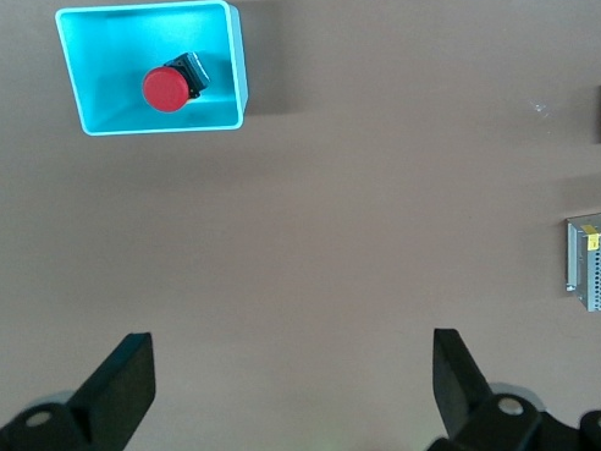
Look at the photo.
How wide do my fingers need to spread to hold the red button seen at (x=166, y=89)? ~3.7 centimetres
